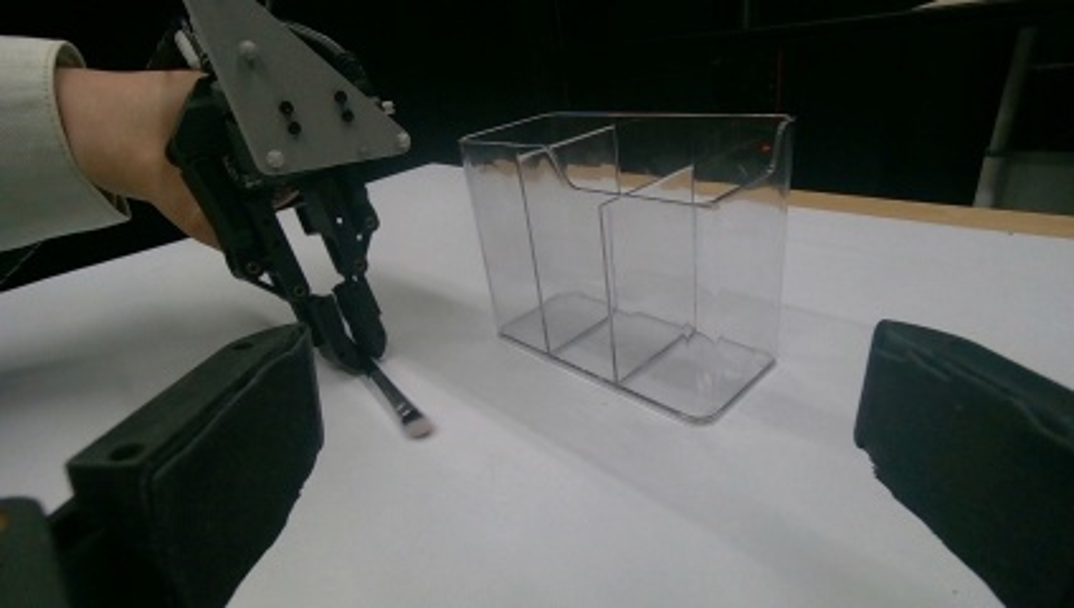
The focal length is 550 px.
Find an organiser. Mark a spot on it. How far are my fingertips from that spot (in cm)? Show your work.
Where the fingertips would meet: pixel (579, 335), depth ≈ 11.2 cm
Organiser: pixel (634, 254), depth ≈ 19.3 cm
Forward = object depth − fingertip depth = 19.3 − 11.2 = 8.1 cm
Right of the fingertips ≈ 2.6 cm
Down from the fingertips ≈ -2.4 cm
Total distance = √(forward² + right² + down²) = √(8.1² + 2.6² + (-2.4)²) = 8.8 cm
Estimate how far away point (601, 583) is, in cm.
15.4
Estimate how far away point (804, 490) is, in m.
0.17
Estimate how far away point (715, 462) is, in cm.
19.0
